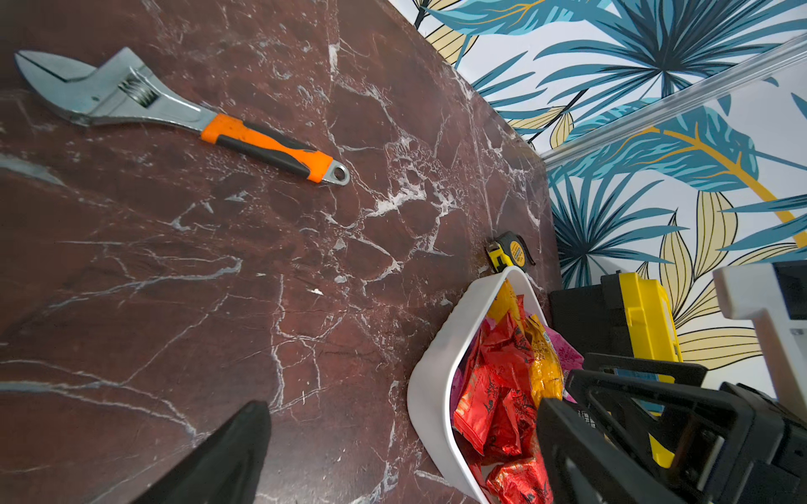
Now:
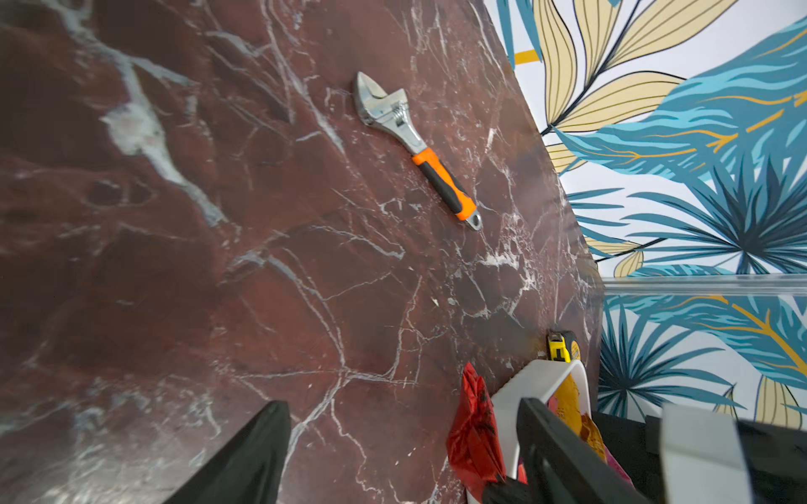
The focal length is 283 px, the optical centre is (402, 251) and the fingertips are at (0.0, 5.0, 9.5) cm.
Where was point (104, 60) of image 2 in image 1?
out of view
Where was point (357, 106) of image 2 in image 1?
[49, 106]
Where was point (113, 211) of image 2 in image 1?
out of view
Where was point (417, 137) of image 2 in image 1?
[194, 108]
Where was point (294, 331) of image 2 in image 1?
[87, 444]
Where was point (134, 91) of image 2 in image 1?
out of view
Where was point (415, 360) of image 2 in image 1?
[310, 367]
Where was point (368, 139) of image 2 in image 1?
[105, 144]
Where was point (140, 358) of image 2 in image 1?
out of view
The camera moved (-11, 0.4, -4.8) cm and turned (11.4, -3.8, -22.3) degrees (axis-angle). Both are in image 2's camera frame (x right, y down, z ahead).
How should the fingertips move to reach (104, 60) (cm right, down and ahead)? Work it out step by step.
In image 1: out of view, so can't triangulate
Estimated depth ≈ 13.7 cm
Right of the camera ≈ -14.5 cm
Down from the camera ≈ -8.7 cm
Offset = (right, down, depth) - fingertips = (-14.5, -8.7, 13.7) - (0.0, 5.0, 9.5) = (-14.5, -13.7, 4.2) cm
Between the fingers? no
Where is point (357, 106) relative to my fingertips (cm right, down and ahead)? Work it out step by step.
In image 1: (49, 106)
Lens distortion: small
Corrected for the turn = (49, 106) rotated by (-11.4, 3.8, 22.3) degrees = (182, 81)
Disparity in x = 182 - 357 = -175 px
Pixels from centre = 182 - 402 = -220 px
Depth = (focal length · move right - pixels from centre · move ahead) / disparity = (283 · (-11) - (-220) · (-4.8)) / (-175) = (-3113 - 1056) / (-175) = -4169 / (-175) = 23.8 cm
Right of the camera ≈ -3.8 cm
Down from the camera ≈ -11.5 cm
Offset = (right, down, depth) - fingertips = (-3.8, -11.5, 23.8) - (0.0, 5.0, 9.5) = (-3.8, -16.5, 14.3) cm
Between the fingers? no
